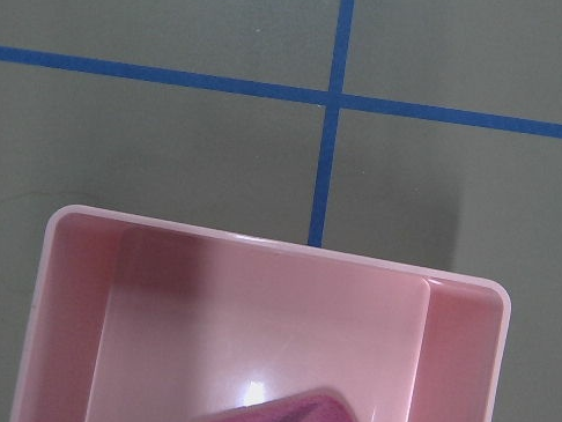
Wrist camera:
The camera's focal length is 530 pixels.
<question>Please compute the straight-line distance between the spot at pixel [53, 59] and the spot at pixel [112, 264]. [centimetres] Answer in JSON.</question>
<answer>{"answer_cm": 14.9}</answer>
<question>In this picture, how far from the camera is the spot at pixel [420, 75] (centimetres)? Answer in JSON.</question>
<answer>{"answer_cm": 38.1}</answer>
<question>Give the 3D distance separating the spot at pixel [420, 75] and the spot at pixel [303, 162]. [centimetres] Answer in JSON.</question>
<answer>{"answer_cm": 10.5}</answer>
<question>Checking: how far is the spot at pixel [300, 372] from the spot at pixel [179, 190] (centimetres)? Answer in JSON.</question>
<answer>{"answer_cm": 15.5}</answer>
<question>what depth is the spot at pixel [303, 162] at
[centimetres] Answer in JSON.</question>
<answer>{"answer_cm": 38.0}</answer>
